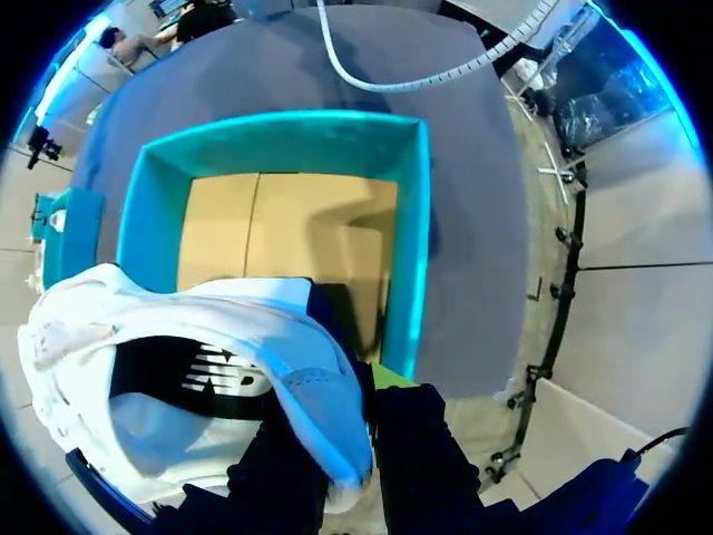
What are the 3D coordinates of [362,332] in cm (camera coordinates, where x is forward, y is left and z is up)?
(31.9, -1.1, -8.2)

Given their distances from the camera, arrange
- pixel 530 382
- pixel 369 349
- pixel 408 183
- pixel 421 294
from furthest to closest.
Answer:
1. pixel 530 382
2. pixel 369 349
3. pixel 408 183
4. pixel 421 294

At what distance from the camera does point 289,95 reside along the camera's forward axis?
0.334 meters

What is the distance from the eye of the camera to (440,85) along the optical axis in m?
0.328

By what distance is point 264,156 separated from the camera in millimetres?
274

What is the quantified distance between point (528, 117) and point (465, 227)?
1756 mm

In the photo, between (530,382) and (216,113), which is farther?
(530,382)

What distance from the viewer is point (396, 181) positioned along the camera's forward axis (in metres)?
0.319

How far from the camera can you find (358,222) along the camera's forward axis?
323mm

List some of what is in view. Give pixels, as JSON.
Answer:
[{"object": "white shoe", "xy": [191, 369]}]

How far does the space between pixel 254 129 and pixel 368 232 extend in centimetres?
20.0

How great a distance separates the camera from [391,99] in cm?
32.9

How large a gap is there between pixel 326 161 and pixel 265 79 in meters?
0.295

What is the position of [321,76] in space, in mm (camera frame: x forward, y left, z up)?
(334, 64, 379)

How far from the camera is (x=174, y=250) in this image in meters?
0.316

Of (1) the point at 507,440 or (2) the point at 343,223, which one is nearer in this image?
(2) the point at 343,223

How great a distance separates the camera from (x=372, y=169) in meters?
0.296

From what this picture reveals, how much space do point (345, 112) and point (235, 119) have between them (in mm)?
121
